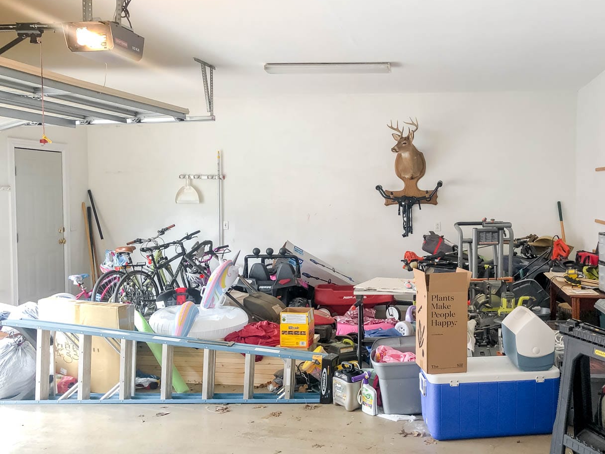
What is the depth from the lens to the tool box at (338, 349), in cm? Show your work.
Opposite edges: (321, 345), (356, 345)
Actual size across the line of sight ≈ 28.5 cm
Size in the image = 356 - 321 = 35 px
Focal length ≈ 520 px
Distance = focal length × actual size / size in the image = 520 × 28.5 / 35 = 423.4 cm
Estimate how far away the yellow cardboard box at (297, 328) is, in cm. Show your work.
Opposite edges: (297, 307), (297, 348)
Actual size across the line of sight ≈ 33.7 cm
Size in the image = 348 - 307 = 41 px
Distance = focal length × actual size / size in the image = 520 × 33.7 / 41 = 427.4 cm
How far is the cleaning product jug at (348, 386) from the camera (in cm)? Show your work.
Opposite edges: (352, 361), (346, 410)
Actual size across the line of sight ≈ 33.7 cm
Size in the image = √((352 - 346)² + (410 - 361)²) = 49 px
Distance = focal length × actual size / size in the image = 520 × 33.7 / 49 = 357.6 cm
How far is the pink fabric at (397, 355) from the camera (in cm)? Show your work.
Opposite edges: (374, 353), (415, 355)
Actual size across the line of sight ≈ 29.4 cm
Size in the image = √((415 - 374)² + (355 - 353)²) = 41 px
Distance = focal length × actual size / size in the image = 520 × 29.4 / 41 = 372.9 cm
